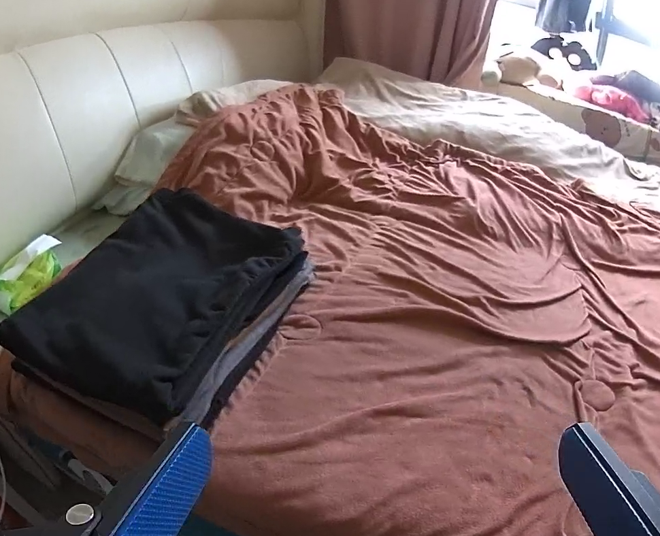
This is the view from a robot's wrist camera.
Q1. what depth is the brown blanket at 481,320 at
A1. 533 mm

Q2. What's the depth to the cream headboard at 93,102?
A2. 704 mm

Q3. For this photo, is the green tissue pack at 25,279 or the spot at pixel 351,88 closer to the camera?
A3. the green tissue pack at 25,279

Q4. Which is the more faraway one, the spot at pixel 172,270 or the spot at pixel 103,318?
A4. the spot at pixel 172,270

Q5. Please compute the straight-line distance between the cream headboard at 93,102 and the green tissue pack at 25,279.
A5. 382 mm

Q6. I'd like the distance from the camera to the spot at pixel 473,273.
A6. 634 mm

Q7. how far away is the spot at pixel 290,154 from the camera in this shot
A7. 862 mm

Q8. How far into the scene is the spot at pixel 591,290, counting from the camera?
A8. 617 mm

